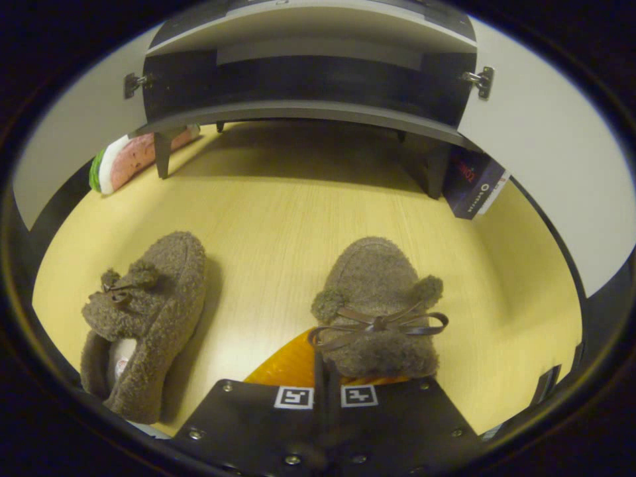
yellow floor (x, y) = (x=297, y=199)
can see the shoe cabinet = yes
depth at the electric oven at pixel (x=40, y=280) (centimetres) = not in view
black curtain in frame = no
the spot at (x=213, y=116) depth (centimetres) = 21
